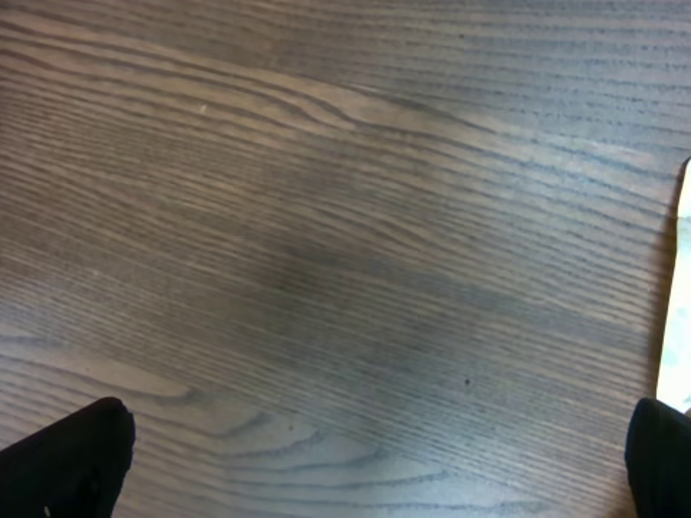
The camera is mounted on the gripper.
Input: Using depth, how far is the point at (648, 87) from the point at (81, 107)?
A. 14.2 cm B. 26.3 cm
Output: B.
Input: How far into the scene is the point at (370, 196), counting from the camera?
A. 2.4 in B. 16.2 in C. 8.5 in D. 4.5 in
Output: C.
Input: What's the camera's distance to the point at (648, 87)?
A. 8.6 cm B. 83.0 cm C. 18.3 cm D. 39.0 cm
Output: C.
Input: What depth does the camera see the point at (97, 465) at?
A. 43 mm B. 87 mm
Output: B.
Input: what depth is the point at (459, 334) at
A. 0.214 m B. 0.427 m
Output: A.
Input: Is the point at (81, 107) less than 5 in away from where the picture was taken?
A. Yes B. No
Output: B.
